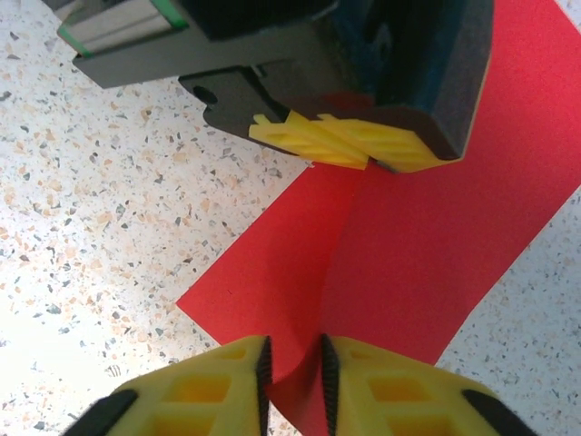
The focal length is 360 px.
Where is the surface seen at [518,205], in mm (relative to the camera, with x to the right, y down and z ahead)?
(104, -7, 161)

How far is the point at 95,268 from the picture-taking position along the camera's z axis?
12.8 centimetres

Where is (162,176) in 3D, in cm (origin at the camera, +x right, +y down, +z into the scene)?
(-4.9, -1.7, 13.4)

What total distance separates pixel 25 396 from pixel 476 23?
173 mm

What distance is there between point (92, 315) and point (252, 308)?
0.058 metres

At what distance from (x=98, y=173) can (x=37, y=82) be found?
1.51 inches

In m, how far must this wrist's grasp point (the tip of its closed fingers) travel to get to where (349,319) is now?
0.053

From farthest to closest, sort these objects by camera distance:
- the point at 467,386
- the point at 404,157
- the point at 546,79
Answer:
1. the point at 546,79
2. the point at 404,157
3. the point at 467,386

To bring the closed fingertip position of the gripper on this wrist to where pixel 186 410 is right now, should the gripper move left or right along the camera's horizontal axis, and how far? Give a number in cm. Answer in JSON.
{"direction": "left", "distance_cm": 1.8}

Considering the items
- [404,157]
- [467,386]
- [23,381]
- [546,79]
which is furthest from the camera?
[546,79]

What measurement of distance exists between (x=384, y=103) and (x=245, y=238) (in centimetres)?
9.1

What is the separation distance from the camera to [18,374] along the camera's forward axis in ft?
0.399

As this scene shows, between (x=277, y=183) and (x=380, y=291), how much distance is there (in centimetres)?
6.1

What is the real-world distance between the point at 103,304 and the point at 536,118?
0.199m

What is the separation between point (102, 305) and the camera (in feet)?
0.420

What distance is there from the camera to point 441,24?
0.203 ft

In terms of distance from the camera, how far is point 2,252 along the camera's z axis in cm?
12.2

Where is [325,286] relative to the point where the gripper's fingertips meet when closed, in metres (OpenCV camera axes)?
(0.012, -0.009, 0.047)

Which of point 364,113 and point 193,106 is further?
point 193,106

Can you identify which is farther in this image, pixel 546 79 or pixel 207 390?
pixel 546 79

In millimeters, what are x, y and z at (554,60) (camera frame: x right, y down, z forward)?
(121, -75, 163)

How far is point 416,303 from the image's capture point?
149 mm

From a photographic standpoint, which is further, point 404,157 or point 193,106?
point 193,106

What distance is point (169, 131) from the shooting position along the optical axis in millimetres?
136

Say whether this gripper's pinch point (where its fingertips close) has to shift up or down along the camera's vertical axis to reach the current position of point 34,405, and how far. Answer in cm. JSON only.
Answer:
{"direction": "down", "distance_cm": 2.9}

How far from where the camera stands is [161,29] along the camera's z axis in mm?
60

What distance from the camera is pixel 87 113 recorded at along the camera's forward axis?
0.130 metres
